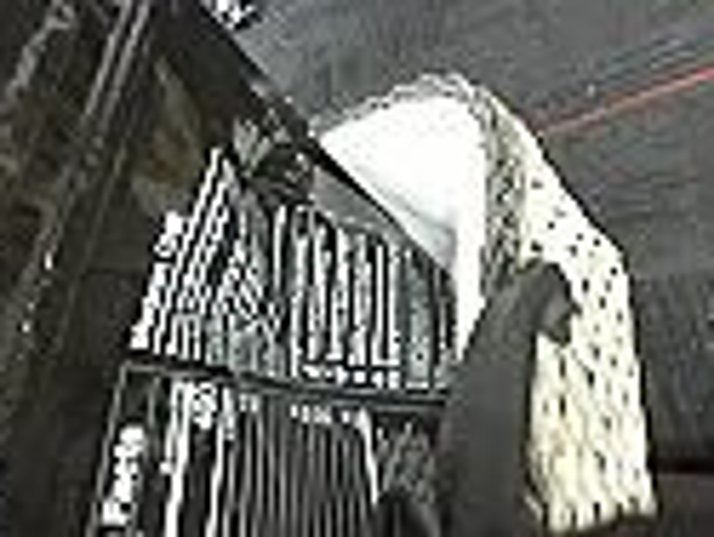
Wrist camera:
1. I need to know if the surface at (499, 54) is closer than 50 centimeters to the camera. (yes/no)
No
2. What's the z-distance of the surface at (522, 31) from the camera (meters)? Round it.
About 0.82 meters
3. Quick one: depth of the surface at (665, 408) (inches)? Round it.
About 26 inches
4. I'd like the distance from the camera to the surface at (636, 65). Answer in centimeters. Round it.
About 71 centimeters
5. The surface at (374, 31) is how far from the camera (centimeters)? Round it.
About 100 centimeters
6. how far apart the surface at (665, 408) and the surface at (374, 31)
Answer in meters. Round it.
About 0.83 meters
